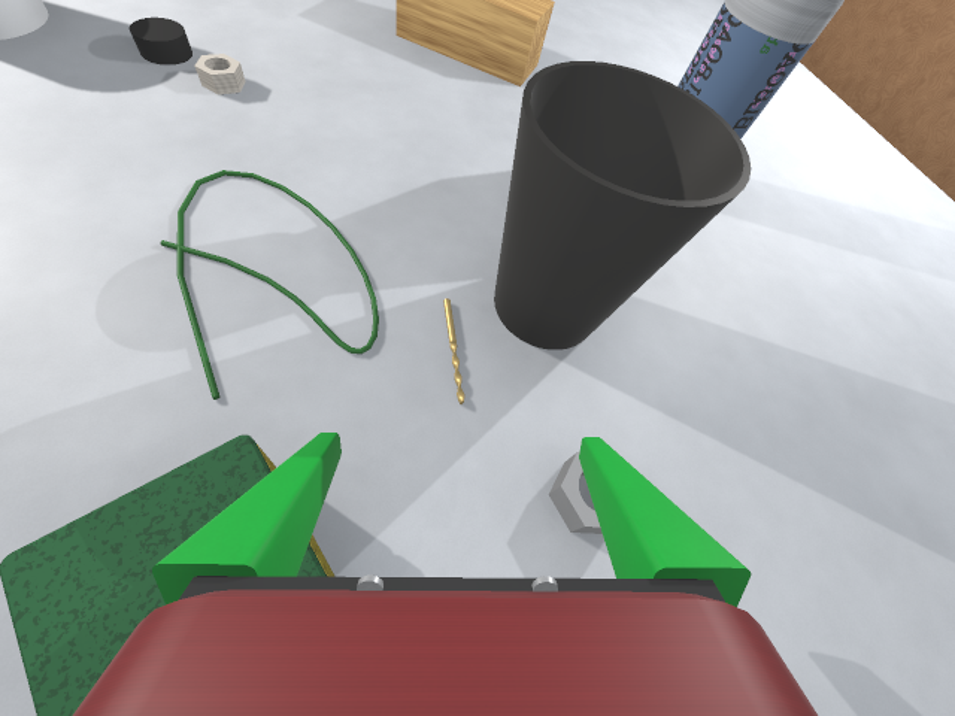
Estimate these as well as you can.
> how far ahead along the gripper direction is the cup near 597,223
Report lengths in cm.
Roughly 3.4 cm
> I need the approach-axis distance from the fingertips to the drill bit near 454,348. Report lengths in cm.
Roughly 8.6 cm
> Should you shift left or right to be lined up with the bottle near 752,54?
Right
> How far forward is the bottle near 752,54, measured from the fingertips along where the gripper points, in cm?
Roughly 17.9 cm
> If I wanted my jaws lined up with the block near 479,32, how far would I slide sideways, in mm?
Right 14 mm
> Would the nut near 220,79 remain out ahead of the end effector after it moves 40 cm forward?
No
